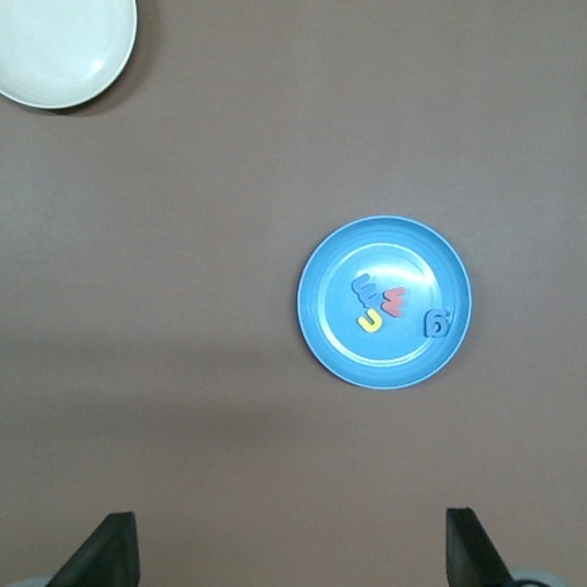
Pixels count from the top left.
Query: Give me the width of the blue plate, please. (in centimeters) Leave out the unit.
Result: 19.6
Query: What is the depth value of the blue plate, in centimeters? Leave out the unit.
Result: 60.8
